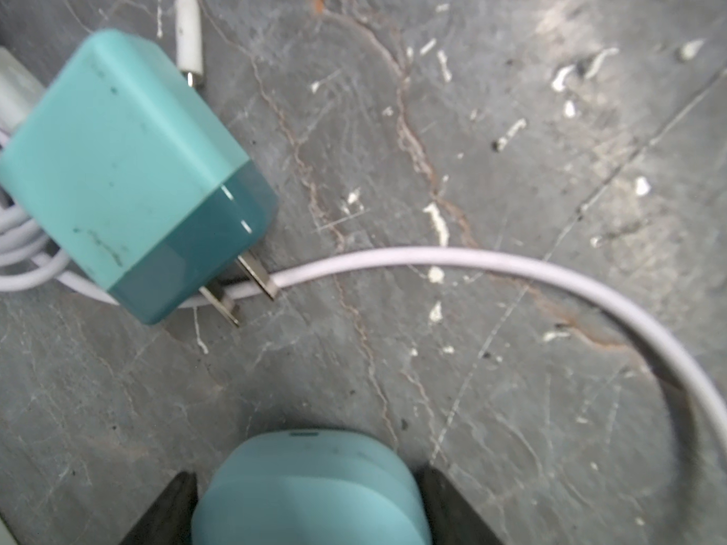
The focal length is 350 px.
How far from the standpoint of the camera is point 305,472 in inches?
2.82

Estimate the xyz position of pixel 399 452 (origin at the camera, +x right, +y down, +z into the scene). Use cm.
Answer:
(0.9, 4.7, 10.0)

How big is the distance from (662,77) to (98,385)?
6.62 inches

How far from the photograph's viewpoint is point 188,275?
73mm

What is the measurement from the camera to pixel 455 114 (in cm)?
8.5

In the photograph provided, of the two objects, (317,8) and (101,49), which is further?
(317,8)

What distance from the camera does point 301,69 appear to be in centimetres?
8.6

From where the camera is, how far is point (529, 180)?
0.086 meters

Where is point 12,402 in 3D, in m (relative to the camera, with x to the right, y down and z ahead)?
(-0.131, 0.046, 0.112)

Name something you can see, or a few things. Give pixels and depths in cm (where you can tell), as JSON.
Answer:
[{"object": "white cable", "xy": [624, 308]}, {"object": "loose teal charger", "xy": [129, 178], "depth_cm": 6.2}]

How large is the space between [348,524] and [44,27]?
0.476 feet

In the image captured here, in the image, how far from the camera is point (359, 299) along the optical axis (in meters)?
0.094

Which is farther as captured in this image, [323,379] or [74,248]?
[323,379]

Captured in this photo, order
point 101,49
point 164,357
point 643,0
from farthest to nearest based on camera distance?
point 164,357 → point 643,0 → point 101,49

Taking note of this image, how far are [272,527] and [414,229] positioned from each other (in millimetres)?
69

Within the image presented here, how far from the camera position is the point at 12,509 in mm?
120

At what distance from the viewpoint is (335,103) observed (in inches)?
3.41
